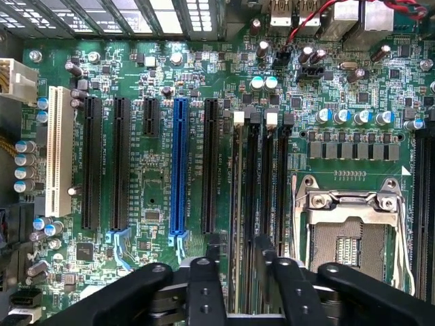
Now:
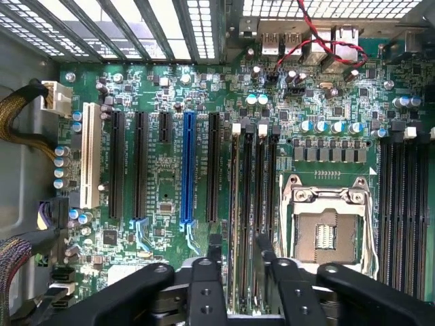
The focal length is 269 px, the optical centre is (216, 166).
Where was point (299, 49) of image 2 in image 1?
[317, 18]
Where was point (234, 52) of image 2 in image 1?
[235, 27]
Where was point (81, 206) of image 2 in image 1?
[47, 214]
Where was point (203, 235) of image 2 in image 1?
[198, 249]
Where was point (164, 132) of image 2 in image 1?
[150, 122]
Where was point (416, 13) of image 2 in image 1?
out of view
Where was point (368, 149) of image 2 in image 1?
[400, 144]
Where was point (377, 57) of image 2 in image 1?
[412, 30]
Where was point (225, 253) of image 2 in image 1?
[225, 272]
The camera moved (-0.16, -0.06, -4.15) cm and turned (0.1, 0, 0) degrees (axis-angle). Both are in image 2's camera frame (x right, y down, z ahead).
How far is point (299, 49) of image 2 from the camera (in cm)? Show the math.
Match in image 1: (317, 18)
Lens distortion: small
Without the rotation = (317, 18) rotated by (-0.1, 0, 0) degrees = (317, 19)
Disparity in y = 19 - 49 = -30 px
Pixels from centre = 19 - 166 = -147 px
Depth = (focal length × move down - pixels from centre × move ahead) / disparity = (269 × (-0.06) - (-147) × (-4.15)) / (-30) = (-16.14 - 610.05) / (-30) = -626.19 / (-30) = 20.9 cm
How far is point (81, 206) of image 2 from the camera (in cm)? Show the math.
Match in image 1: (47, 214)
Lens distortion: small
Without the rotation = (47, 214) rotated by (-0.1, 0, 0) degrees = (47, 214)
Disparity in x = 47 - 81 = -34 px
Pixels from centre = 47 - 216 = -169 px
Depth = (focal length × move right - pixels from centre × move ahead) / disparity = (269 × (-0.16) - (-169) × (-4.15)) / (-34) = (-43.04 - 701.35) / (-34) = -744.39 / (-34) = 21.9 cm
